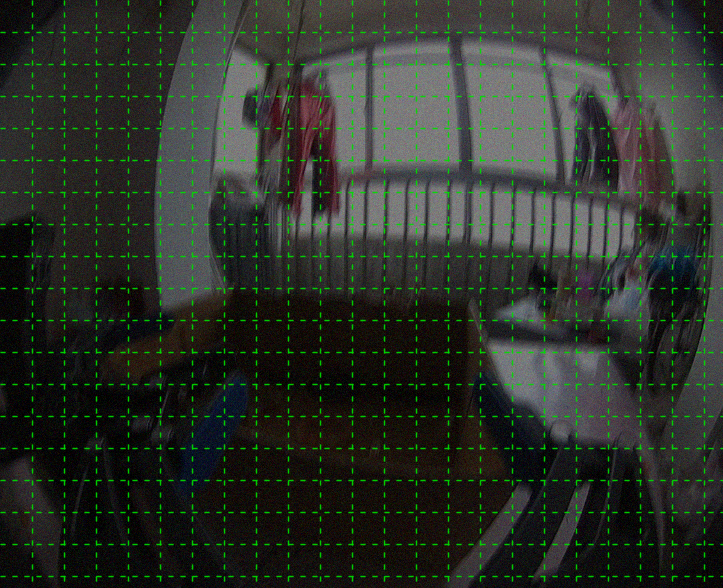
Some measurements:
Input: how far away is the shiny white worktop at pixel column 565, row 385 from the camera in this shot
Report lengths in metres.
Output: 0.351 meters.
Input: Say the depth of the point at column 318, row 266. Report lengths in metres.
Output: 2.226 meters.
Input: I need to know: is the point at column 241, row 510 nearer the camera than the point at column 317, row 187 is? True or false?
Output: True.
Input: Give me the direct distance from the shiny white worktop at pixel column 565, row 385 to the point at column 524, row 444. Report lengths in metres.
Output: 0.410 meters.
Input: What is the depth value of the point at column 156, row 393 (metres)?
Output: 0.098 meters.
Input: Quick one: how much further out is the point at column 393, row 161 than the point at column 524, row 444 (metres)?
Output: 1.908 meters.
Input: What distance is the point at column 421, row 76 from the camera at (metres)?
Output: 1.675 meters.
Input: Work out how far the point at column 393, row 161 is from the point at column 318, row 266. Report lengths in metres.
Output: 1.040 meters.
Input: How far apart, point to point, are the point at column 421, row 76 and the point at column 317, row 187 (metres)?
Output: 1.311 meters.
